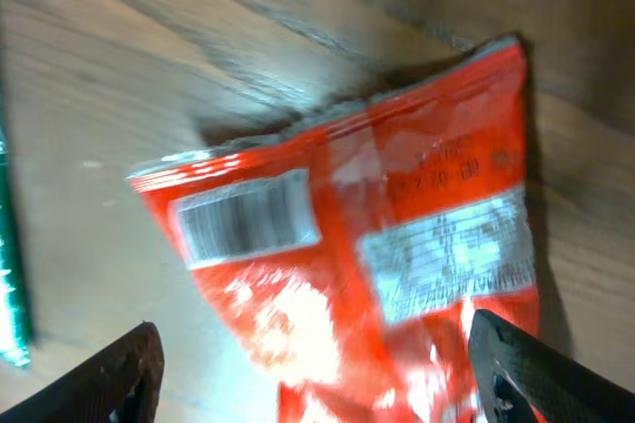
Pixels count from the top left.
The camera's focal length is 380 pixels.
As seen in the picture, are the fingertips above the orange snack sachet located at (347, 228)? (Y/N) N
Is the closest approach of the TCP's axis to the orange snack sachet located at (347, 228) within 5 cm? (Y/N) Y
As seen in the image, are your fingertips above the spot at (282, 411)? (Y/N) Y
